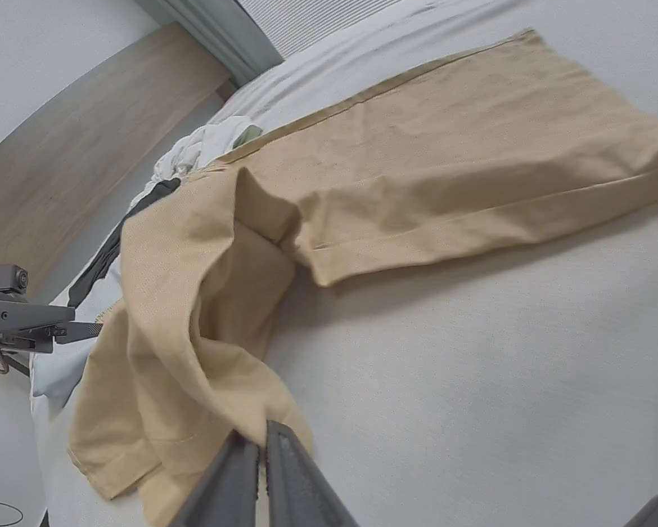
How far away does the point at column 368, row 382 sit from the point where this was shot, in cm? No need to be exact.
12 centimetres

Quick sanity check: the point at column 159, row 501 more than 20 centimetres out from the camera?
no

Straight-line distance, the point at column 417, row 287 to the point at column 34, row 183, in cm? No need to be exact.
105 centimetres

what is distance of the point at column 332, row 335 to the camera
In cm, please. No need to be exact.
15 centimetres

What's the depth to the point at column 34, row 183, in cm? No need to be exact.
58 centimetres

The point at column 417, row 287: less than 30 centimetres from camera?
yes

